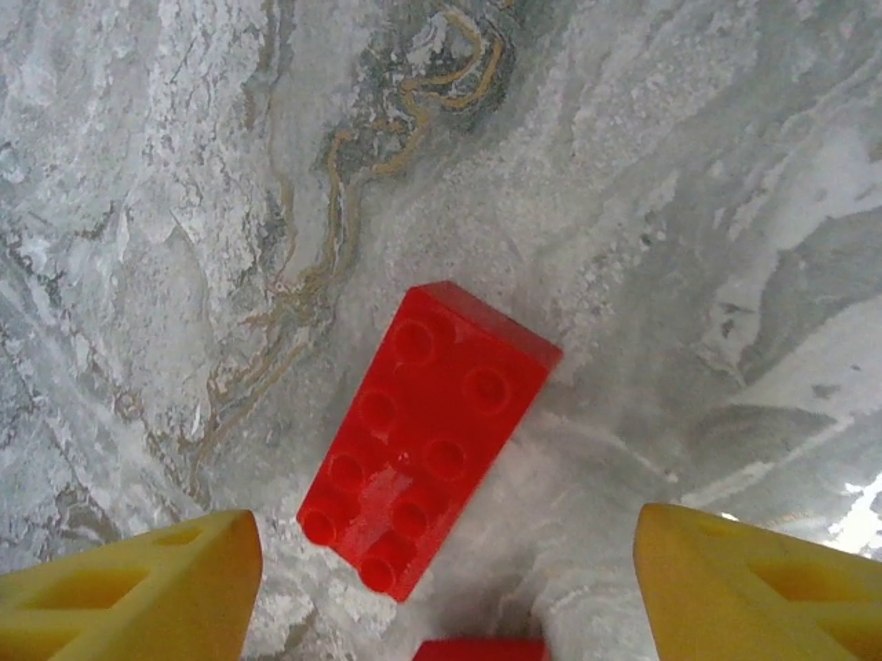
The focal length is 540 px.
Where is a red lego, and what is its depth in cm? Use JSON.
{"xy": [455, 378], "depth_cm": 10.6}
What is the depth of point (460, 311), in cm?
10.5
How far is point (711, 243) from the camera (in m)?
0.102
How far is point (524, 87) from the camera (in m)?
0.110
